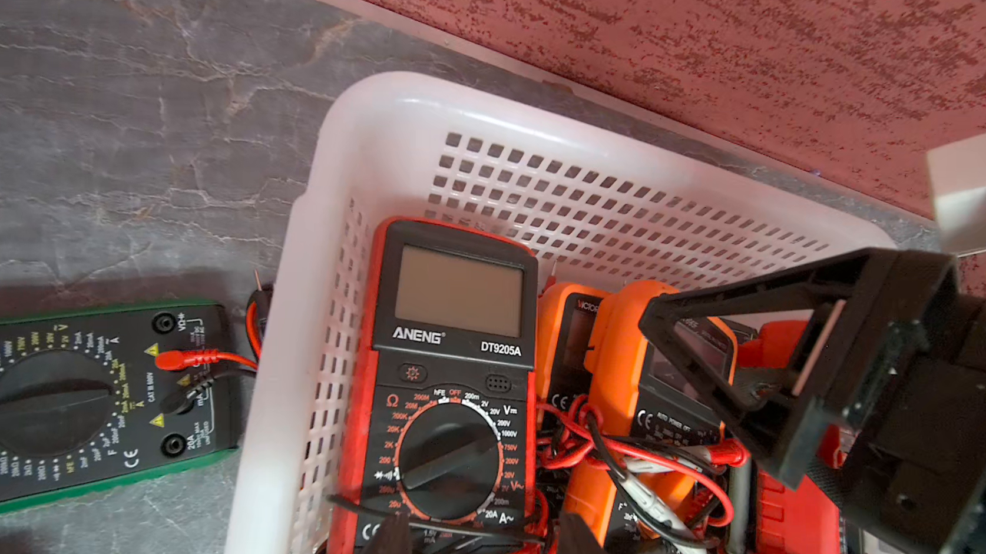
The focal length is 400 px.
- If you widened the canvas to add room next to the red multimeter seen at (452, 388) on the side away from the green multimeter seen at (72, 401), which edge would you extend, right or left?
- Right.
- Imagine showing someone this image flipped left-to-right; which object would they see farther left, the green multimeter seen at (72, 401) or the red multimeter seen at (452, 388)?
- The red multimeter.
